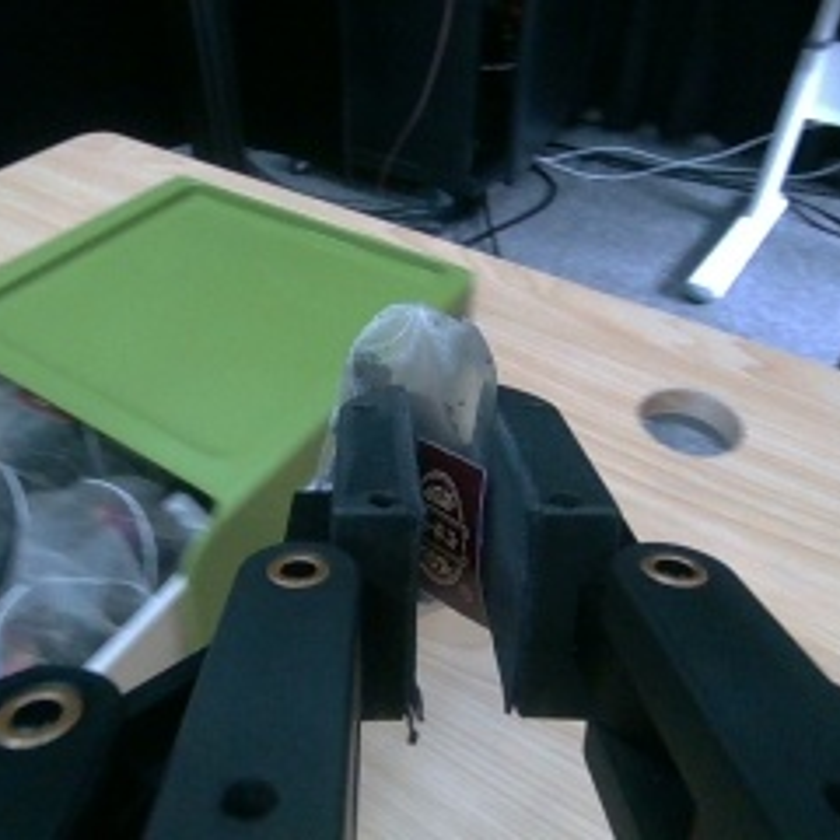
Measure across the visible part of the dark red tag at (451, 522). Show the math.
Physical size: about 2.0 cm
Edge pixels: (451, 453), (451, 607)
Apparent size = 607 - 453 = 154 px
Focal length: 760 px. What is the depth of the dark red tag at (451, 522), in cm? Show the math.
Depth = focal length * physical size / apparent size = 760 * 2.0 / 154 = 9.9 cm
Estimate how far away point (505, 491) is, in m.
0.09
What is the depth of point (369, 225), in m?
0.54
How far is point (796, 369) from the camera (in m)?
0.41
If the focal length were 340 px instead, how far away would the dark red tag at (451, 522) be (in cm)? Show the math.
Depth = focal length * physical size / apparent size = 340 * 2.0 / 154 = 4.4 cm
